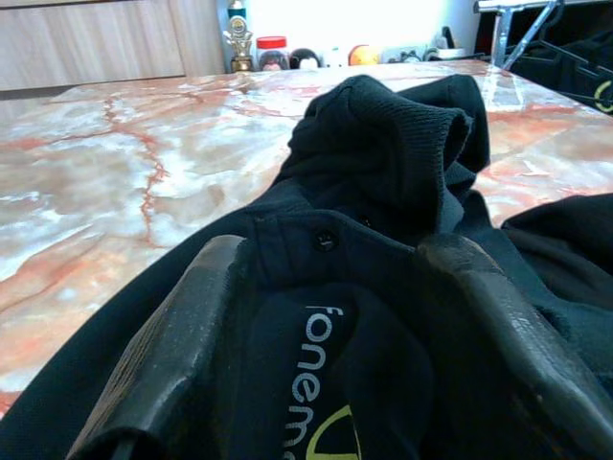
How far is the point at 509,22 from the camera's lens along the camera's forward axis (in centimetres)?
82.7

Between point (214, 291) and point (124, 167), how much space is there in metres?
0.402

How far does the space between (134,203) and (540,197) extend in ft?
1.124

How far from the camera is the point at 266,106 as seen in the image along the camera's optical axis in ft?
1.933

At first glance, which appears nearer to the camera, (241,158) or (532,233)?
(532,233)

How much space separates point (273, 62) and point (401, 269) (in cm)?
133.3

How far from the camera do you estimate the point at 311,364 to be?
0.428ft

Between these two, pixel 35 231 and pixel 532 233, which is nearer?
pixel 532 233

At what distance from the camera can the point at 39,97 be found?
0.914 meters

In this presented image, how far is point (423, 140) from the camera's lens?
111 millimetres

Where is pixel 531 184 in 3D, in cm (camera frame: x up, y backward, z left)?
(3.7, -32.8, -18.7)

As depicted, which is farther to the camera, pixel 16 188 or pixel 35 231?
pixel 16 188

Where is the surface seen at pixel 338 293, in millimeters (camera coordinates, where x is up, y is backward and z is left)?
(-23, -138, -10)

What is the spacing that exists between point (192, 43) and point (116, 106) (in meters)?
0.361

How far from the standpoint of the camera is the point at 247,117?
54.7 centimetres

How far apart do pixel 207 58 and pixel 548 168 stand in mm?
926

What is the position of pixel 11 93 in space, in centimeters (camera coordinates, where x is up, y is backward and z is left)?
(31.8, -90.8, 70.7)

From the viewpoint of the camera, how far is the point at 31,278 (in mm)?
261

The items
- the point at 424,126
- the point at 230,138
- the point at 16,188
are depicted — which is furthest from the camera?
the point at 230,138

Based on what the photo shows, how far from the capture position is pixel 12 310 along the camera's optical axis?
235mm

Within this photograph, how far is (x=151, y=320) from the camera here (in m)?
0.064

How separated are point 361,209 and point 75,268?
21.9 cm

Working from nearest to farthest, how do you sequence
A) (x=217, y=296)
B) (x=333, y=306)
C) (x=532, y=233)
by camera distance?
(x=217, y=296) → (x=333, y=306) → (x=532, y=233)
